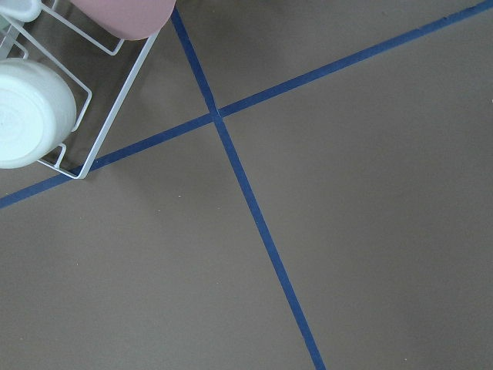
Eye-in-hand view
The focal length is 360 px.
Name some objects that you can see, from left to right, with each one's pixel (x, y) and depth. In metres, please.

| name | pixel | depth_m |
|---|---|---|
| white dish rack | [8, 36] | 0.352 |
| white mug | [38, 108] | 0.224 |
| pink bowl | [125, 19] | 0.286 |

